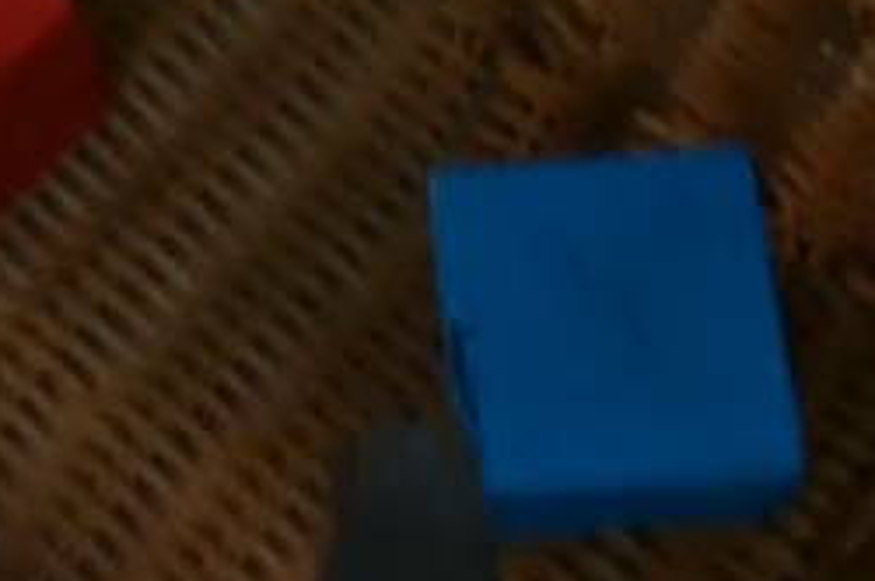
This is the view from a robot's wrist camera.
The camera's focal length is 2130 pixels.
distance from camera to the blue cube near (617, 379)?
about 0.311 meters
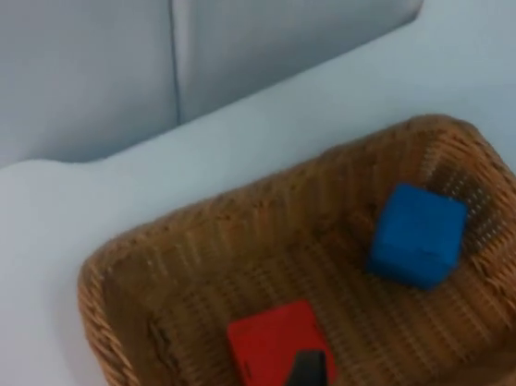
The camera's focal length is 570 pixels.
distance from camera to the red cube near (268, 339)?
about 0.324 meters
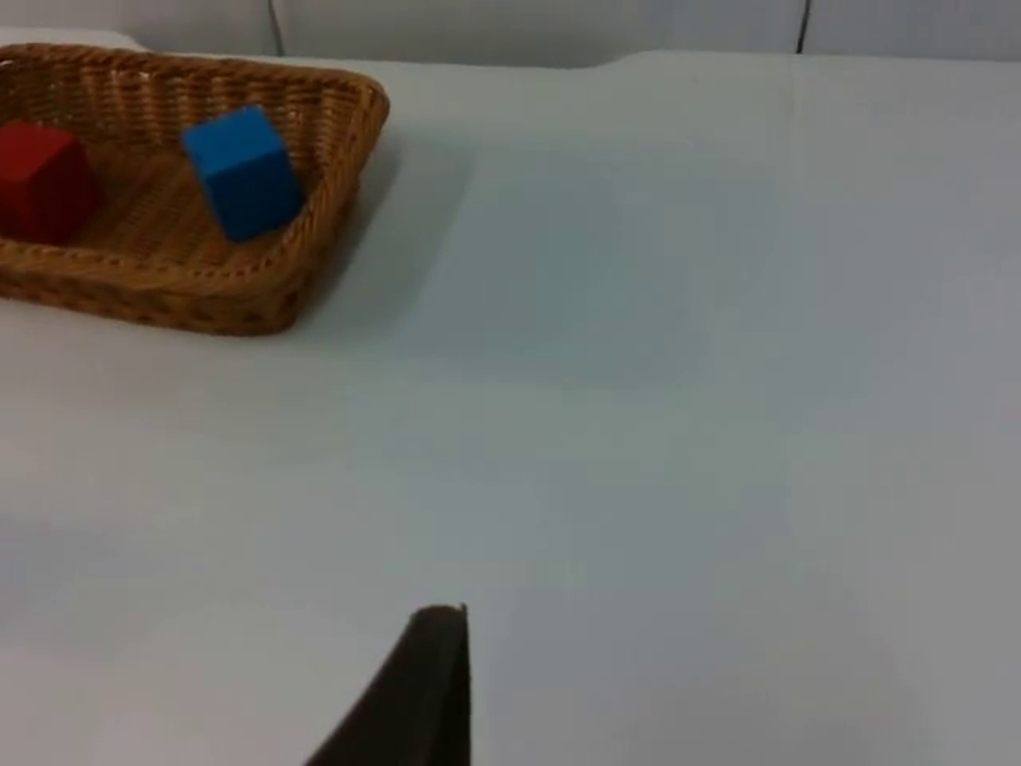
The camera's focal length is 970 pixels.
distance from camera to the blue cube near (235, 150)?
about 0.562 meters
